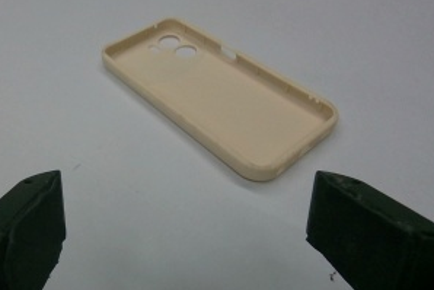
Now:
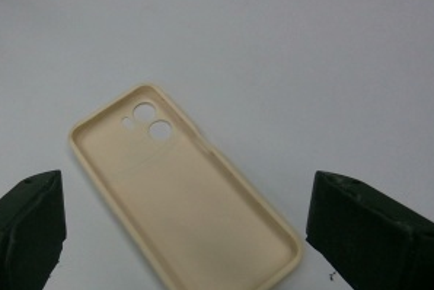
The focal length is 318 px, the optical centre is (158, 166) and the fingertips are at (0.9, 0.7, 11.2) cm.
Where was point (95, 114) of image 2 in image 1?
[126, 37]
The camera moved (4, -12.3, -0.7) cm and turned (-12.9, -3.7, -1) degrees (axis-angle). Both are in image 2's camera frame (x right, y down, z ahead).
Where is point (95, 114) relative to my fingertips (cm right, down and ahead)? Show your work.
In image 1: (126, 37)
Lens distortion: small
Corrected for the turn = (126, 37) rotated by (12.9, 3.7, 1) degrees = (147, -56)
Parallax in y = -56 - 114 = -170 px
Pixels from centre = -56 - 166 = -222 px
Depth = (focal length * move down - pixels from centre * move ahead) / parallax = (318 * (-12.3) - (-222) * (-0.7)) / (-170) = (-3911.4 - 155.4) / (-170) = -4066.8 / (-170) = 23.9 cm
Right of the camera = (x - centre x) * depth / focal length = (95 - 158) * 23.9 / 318 = -4.7 cm
Down from the camera = (y - centre y) * depth / focal length = (114 - 166) * 23.9 / 318 = -3.9 cm
From the fingertips = (right, down, depth) - fingertips = (-4.7, -3.9, 23.9) - (0.9, 0.7, 11.2) = (-5.6, -4.6, 12.7) cm
Between the fingers? no
